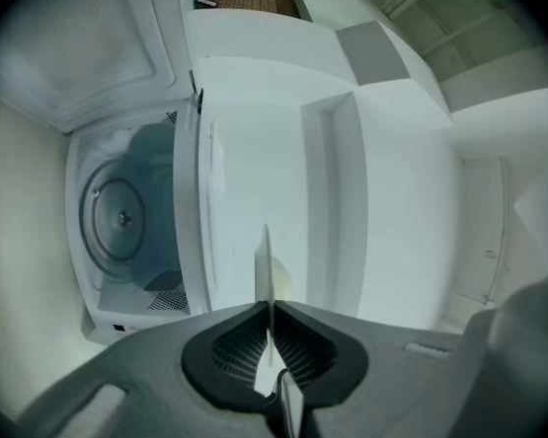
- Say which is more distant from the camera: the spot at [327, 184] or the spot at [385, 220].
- the spot at [327, 184]
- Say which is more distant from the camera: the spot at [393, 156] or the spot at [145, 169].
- the spot at [393, 156]
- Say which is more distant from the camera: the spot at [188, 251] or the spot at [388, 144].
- the spot at [388, 144]
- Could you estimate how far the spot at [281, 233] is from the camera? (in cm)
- approximately 55.4 cm
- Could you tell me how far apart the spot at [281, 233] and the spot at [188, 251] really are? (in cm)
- approximately 41.2 cm
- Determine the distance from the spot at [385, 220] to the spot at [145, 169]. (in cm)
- approximately 80.5 cm
